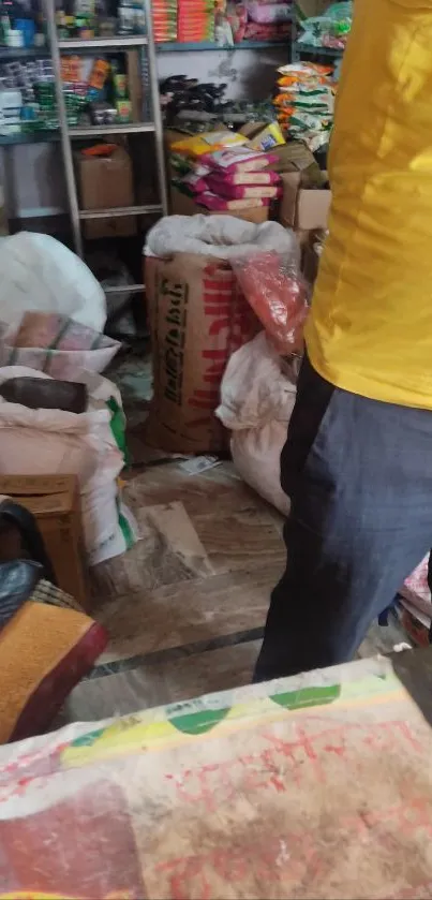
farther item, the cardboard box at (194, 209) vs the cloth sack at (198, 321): cardboard box
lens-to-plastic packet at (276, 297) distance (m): 3.8
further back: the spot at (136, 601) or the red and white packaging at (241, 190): red and white packaging at (241, 190)
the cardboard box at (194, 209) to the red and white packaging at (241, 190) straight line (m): 0.4
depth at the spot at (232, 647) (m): 3.4
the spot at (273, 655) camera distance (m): 2.8
